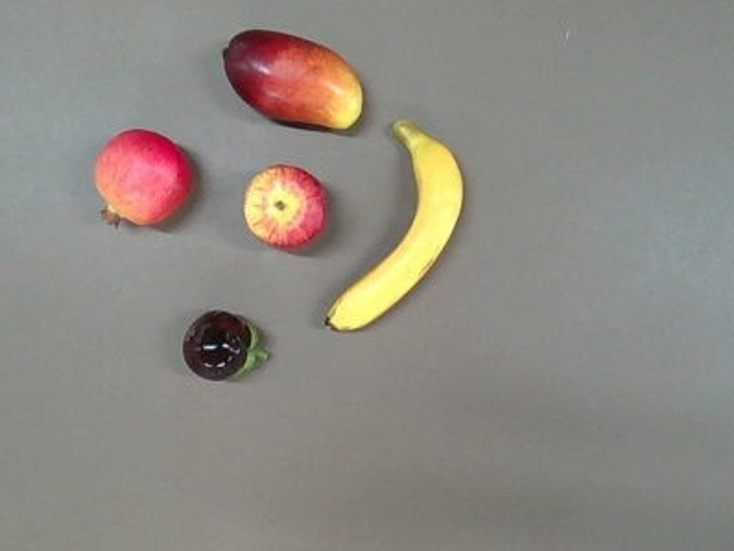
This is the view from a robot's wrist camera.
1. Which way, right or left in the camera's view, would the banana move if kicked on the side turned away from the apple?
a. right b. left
b
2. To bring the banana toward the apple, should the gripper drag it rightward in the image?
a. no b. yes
a
